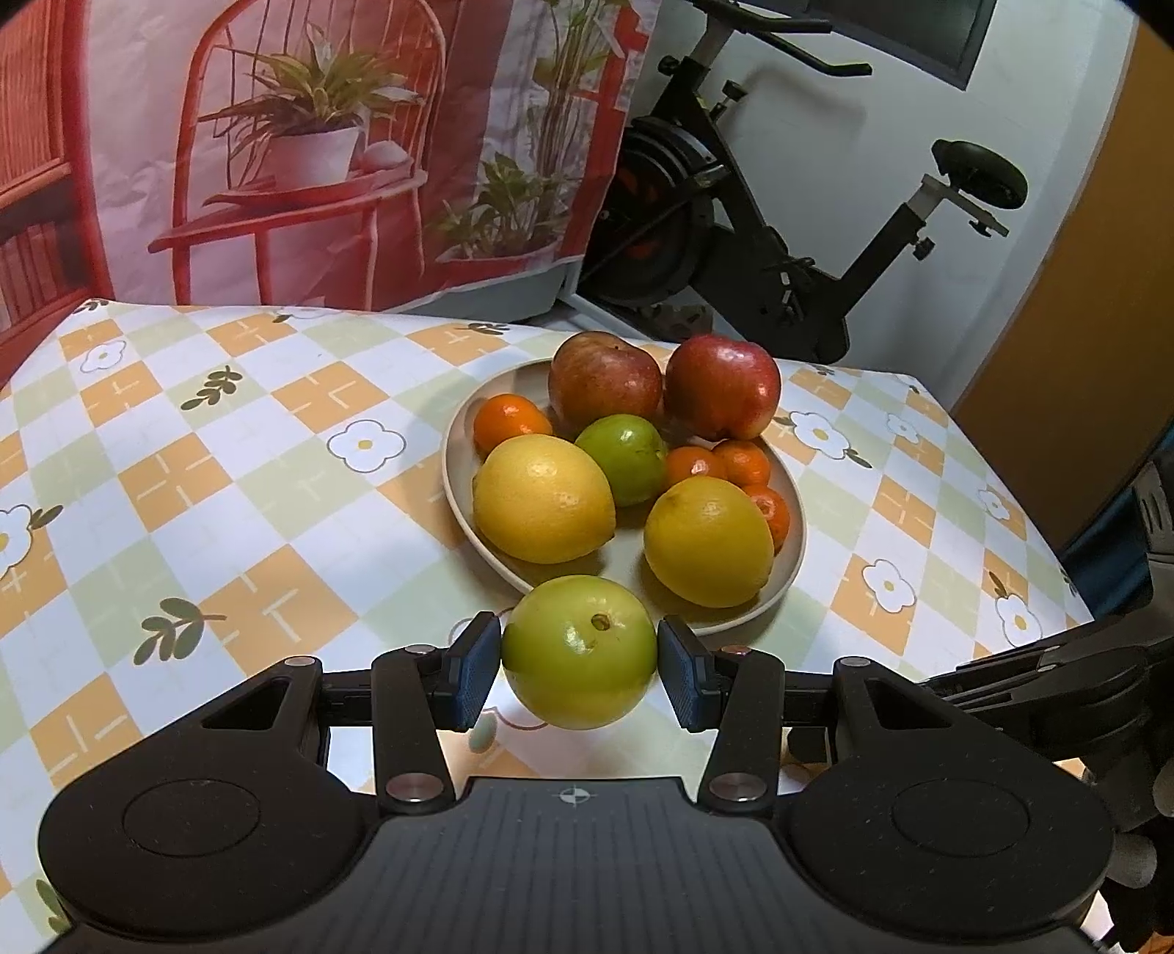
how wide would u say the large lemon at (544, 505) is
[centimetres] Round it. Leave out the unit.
6
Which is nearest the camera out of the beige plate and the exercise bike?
beige plate
